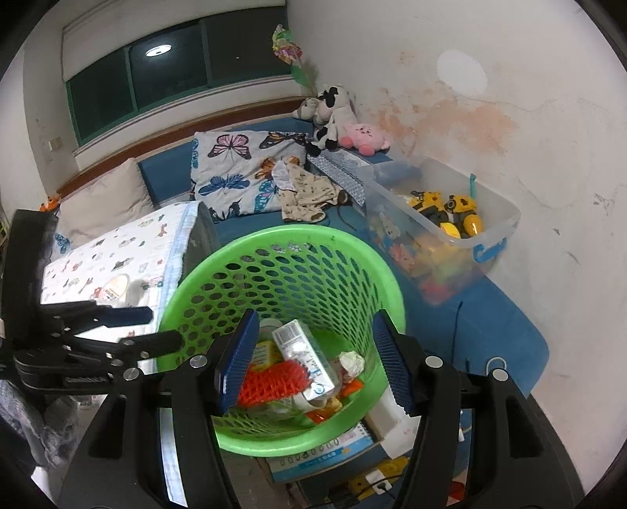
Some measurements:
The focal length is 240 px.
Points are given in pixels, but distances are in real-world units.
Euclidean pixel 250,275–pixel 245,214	0.77 meters.
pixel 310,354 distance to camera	0.29 meters.
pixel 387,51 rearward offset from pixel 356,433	0.36 meters.
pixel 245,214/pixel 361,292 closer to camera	Pixel 361,292.
